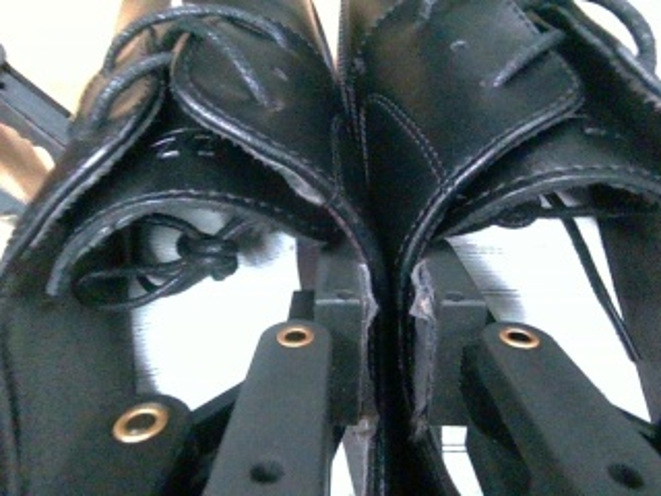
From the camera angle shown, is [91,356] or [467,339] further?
[91,356]

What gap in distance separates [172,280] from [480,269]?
11.9 centimetres

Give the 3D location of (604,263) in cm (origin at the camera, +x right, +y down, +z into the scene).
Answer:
(11.0, 0.6, 17.7)

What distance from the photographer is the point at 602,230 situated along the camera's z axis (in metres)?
0.178

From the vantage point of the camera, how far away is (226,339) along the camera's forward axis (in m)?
0.171

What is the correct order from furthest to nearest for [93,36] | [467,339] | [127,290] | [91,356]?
[93,36], [127,290], [91,356], [467,339]

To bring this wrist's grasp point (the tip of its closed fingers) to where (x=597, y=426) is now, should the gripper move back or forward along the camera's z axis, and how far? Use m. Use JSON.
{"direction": "back", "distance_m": 0.058}

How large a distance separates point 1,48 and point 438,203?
15.1 cm

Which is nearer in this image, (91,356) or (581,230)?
(91,356)

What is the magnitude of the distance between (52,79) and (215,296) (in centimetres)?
13.6

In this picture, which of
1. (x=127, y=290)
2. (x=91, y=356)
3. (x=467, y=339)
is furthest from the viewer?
(x=127, y=290)

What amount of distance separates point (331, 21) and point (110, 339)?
0.566 feet

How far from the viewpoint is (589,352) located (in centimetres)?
16.8

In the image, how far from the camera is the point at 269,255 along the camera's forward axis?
181 millimetres

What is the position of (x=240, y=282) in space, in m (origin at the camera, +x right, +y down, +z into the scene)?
(-0.035, 0.014, 0.178)

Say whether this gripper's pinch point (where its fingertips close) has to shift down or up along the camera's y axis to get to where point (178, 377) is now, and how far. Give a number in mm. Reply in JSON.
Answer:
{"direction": "down", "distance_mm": 40}

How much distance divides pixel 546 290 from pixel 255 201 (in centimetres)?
13.3

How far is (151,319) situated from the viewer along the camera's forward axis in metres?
0.173

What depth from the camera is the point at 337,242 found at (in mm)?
102

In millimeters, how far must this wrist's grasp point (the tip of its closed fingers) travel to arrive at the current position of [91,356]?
93

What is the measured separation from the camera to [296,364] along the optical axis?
0.222ft

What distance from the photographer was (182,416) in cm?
6.1

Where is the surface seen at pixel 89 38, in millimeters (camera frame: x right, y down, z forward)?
(-118, -103, 220)

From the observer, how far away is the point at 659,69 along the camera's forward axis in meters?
0.205

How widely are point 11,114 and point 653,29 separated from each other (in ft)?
0.905

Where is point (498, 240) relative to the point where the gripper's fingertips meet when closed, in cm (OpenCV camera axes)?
(5.9, -1.1, 7.0)

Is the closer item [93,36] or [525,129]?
[525,129]
